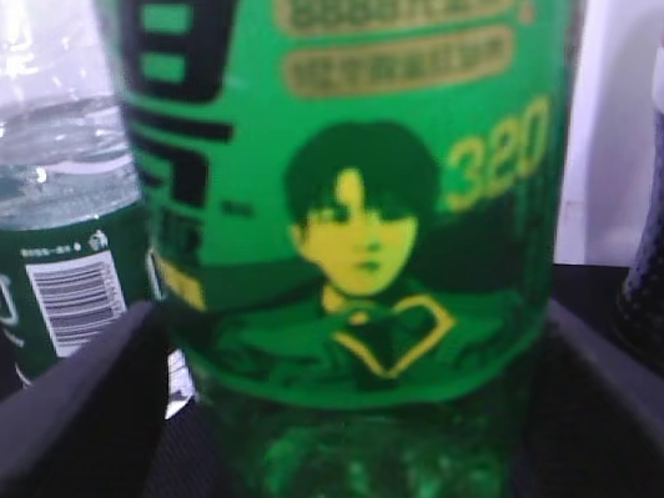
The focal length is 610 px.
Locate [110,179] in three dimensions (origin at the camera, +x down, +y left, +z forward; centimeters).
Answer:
(-1.9, 5.9, 16.6)

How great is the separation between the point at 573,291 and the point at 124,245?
0.549 ft

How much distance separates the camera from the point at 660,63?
0.484ft

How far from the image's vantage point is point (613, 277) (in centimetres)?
24.3

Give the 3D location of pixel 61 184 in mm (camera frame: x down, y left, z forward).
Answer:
(-17, 71, 163)

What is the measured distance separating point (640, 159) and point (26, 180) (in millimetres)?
212

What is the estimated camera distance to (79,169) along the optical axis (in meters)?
0.163

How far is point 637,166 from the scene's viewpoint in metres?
0.236

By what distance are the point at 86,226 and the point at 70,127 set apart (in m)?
0.026

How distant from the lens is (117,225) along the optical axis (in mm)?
168

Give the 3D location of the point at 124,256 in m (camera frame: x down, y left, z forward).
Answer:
(0.002, 0.058, 0.172)

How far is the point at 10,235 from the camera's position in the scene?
163mm

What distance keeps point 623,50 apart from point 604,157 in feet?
0.136

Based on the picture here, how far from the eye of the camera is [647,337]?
0.170 metres

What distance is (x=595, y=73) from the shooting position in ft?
0.731

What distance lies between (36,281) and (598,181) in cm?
20.3

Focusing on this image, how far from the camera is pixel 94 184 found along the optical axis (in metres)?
0.165
